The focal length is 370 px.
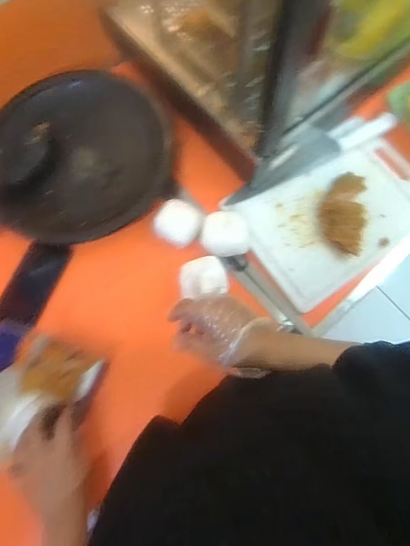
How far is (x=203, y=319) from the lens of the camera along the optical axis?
43.8 cm

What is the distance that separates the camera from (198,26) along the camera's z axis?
508 millimetres

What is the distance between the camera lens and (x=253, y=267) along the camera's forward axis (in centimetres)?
63.6

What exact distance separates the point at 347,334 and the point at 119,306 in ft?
3.497

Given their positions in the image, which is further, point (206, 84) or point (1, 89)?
point (1, 89)

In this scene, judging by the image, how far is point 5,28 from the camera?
0.669 m

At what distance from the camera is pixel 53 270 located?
2.087ft

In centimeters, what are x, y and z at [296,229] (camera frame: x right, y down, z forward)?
(16.1, -7.8, 63.5)

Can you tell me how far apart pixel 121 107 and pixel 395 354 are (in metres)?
0.600

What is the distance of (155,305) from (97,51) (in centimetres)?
58.4

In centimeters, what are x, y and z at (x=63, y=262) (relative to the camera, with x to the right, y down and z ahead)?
(-24.5, -2.2, 64.3)

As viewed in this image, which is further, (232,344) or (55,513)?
(55,513)

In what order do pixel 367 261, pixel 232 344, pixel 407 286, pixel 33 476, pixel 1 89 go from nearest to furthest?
pixel 232 344
pixel 33 476
pixel 367 261
pixel 1 89
pixel 407 286

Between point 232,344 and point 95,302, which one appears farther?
point 95,302

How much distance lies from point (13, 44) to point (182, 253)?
549 millimetres

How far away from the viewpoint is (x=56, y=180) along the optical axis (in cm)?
64.4

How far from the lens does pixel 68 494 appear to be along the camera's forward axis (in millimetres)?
505

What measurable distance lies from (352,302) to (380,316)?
0.362ft

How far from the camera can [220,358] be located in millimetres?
437

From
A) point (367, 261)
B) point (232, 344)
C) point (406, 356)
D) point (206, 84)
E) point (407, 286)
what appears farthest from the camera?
point (407, 286)

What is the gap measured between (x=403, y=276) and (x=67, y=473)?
1.267 m

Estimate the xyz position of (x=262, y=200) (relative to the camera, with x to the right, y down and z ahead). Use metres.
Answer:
(0.103, -0.131, 0.639)

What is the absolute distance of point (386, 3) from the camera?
721 millimetres
